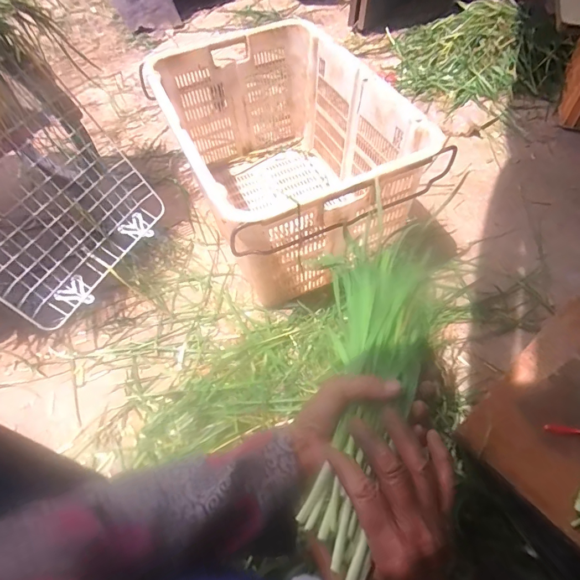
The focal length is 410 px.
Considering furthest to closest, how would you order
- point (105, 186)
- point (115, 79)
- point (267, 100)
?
point (115, 79), point (267, 100), point (105, 186)

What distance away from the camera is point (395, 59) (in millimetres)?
1787

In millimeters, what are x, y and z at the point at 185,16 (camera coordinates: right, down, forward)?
(-531, -1394, 2097)

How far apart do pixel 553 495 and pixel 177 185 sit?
126.5 cm

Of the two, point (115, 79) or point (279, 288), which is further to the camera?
point (115, 79)

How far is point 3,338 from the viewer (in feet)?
3.501

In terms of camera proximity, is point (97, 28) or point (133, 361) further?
point (97, 28)

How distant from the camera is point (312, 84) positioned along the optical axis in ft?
4.167

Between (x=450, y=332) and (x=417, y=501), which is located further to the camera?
(x=450, y=332)

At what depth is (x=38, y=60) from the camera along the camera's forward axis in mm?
924

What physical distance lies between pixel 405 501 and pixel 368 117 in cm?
97.8

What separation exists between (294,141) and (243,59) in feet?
1.084

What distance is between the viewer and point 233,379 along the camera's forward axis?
920 millimetres

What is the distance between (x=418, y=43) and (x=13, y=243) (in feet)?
5.851

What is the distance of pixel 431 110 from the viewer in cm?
157.4

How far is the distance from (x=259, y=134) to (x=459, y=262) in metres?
0.805

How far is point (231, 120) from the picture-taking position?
4.434 feet

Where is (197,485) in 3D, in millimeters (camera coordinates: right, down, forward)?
(-81, 172, 363)

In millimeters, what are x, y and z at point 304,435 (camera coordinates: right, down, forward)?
(13, 134, 378)

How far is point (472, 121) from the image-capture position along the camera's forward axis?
1529 mm

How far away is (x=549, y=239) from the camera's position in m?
1.189

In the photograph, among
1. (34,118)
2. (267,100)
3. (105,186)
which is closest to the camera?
(34,118)

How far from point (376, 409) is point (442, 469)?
6.7 centimetres
